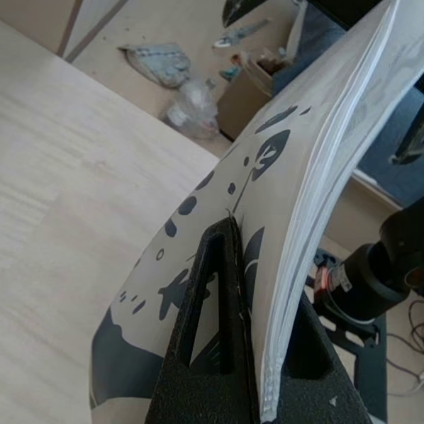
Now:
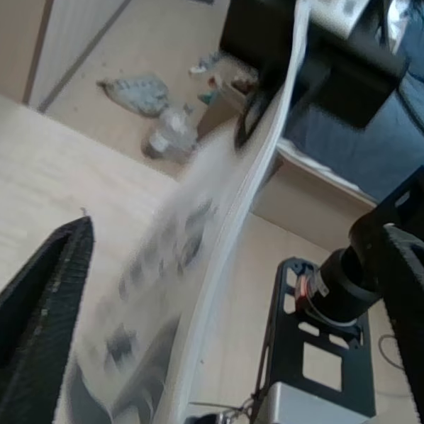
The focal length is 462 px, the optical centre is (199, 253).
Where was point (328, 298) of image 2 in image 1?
[350, 293]
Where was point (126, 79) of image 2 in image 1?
[148, 47]
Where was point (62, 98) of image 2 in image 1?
[81, 60]
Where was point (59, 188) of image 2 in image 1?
[92, 151]
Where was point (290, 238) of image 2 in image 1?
hidden
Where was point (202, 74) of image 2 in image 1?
[226, 49]
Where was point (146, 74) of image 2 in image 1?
[169, 44]
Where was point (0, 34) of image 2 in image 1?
out of view
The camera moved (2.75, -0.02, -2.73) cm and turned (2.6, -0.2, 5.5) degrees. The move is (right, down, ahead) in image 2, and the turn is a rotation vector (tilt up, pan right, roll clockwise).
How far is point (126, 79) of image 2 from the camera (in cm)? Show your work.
Same point in image 1: (148, 47)
Lens distortion: small
Corrected for the turn = (148, 47) rotated by (-2.6, 0.2, -5.5) degrees = (132, 77)
Parallax in x = 132 - 126 = 6 px, too small to triangulate
Depth by eye ~ 180.8 cm
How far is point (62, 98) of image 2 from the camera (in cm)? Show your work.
Same point in image 1: (81, 60)
Lens distortion: small
Corrected for the turn = (81, 60) rotated by (-2.6, 0.2, -5.5) degrees = (68, 96)
Parallax in x = 68 - 62 = 6 px, too small to triangulate
Depth by eye ~ 160.2 cm
